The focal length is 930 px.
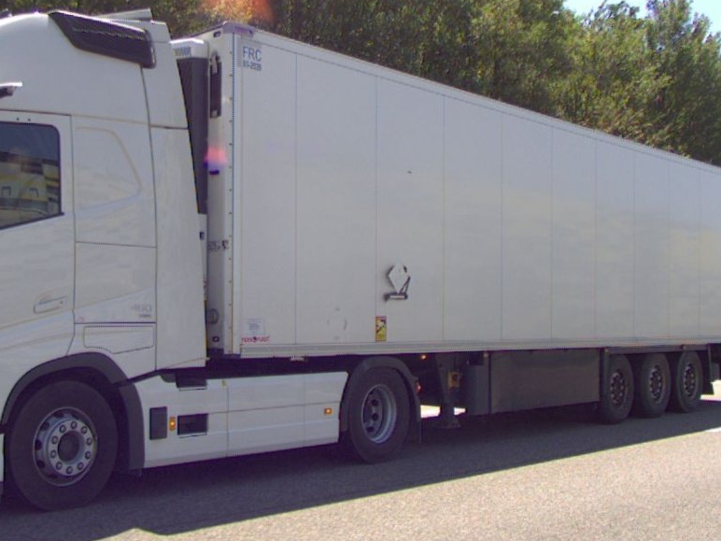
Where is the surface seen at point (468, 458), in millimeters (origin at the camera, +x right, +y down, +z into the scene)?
(1068, 1867, 9862)

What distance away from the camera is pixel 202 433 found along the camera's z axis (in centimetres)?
780

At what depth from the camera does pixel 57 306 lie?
6.75 meters

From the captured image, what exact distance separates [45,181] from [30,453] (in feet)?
7.25

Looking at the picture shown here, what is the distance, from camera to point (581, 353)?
42.9ft

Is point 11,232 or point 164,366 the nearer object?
point 11,232

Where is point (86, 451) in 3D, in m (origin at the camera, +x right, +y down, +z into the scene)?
(-2.19, 1.40, 7.14)

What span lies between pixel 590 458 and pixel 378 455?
7.22 feet

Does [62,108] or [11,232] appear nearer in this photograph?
[11,232]

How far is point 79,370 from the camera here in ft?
22.5

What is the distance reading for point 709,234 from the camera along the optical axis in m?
16.3

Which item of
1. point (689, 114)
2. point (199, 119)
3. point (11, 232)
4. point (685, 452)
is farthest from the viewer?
point (689, 114)

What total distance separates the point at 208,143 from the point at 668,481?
16.4 ft

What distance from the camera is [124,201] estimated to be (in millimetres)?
7304

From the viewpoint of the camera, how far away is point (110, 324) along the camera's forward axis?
280 inches

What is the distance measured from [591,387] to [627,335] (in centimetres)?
120

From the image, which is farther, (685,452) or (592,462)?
(685,452)

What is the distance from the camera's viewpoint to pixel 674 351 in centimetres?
1544

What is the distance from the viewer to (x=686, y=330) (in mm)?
15427

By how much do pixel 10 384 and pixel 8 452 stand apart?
1.85 ft

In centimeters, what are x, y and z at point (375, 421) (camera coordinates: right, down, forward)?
(13, 149, 958)

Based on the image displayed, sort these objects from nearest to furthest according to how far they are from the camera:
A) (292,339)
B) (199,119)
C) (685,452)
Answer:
(199,119) < (292,339) < (685,452)

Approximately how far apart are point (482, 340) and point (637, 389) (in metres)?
4.34
